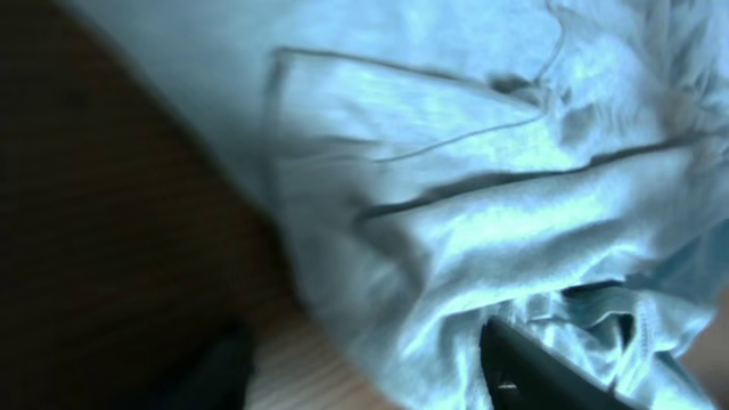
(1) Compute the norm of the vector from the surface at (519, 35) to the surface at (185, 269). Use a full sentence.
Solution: Measured point to point, the surface at (519, 35) and the surface at (185, 269) are 17.3 centimeters apart.
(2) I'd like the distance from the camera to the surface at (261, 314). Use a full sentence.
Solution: The picture puts the surface at (261, 314) at a depth of 10.2 centimeters.
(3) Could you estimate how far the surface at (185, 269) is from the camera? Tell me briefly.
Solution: The surface at (185, 269) is at a depth of 9.2 centimeters.
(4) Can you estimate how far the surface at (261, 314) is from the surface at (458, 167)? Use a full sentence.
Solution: Taking depth into account, the surface at (458, 167) and the surface at (261, 314) are 8.7 centimeters apart.
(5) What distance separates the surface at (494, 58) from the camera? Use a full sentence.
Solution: From where the picture was taken, the surface at (494, 58) is about 16.4 centimeters away.
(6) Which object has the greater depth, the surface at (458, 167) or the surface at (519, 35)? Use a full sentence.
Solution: In this photo, of the surface at (458, 167) and the surface at (519, 35), the more distant one is the surface at (519, 35).
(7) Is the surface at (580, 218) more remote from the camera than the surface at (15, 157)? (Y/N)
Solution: Y.
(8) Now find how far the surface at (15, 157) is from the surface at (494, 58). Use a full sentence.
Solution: Going straight from the surface at (494, 58) to the surface at (15, 157) covers 16.6 centimeters.
